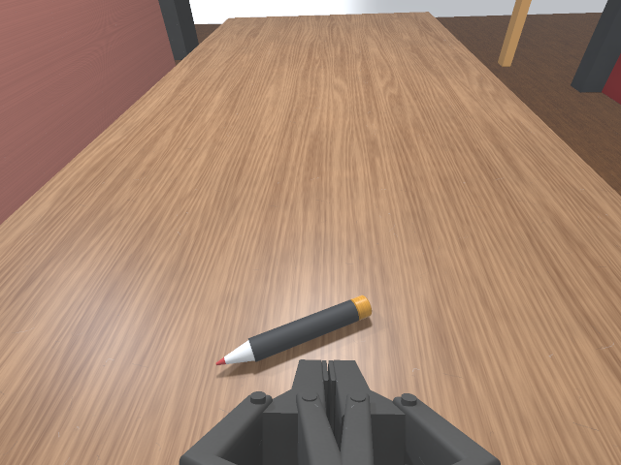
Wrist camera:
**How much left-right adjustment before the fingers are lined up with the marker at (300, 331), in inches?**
0.5 in to the left

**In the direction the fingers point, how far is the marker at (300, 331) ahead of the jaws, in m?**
0.088 m

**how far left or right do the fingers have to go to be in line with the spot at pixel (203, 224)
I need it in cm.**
10.6 cm to the left

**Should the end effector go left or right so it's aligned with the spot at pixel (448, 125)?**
right

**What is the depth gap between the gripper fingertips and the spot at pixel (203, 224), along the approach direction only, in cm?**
20.0 cm

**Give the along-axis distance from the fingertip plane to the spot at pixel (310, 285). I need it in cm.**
13.6 cm

